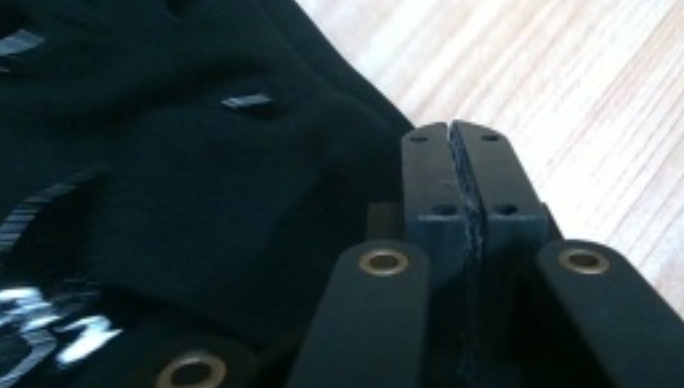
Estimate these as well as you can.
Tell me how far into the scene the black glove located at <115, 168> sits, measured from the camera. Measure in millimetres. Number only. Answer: 101
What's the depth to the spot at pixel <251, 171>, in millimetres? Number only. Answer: 106
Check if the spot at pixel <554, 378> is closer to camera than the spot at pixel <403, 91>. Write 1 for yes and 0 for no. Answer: 1
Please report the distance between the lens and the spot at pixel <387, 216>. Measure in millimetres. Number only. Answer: 95
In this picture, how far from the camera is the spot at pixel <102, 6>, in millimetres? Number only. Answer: 107
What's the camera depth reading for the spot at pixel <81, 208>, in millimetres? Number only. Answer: 98
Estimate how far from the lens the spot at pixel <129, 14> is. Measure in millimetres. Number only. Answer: 107
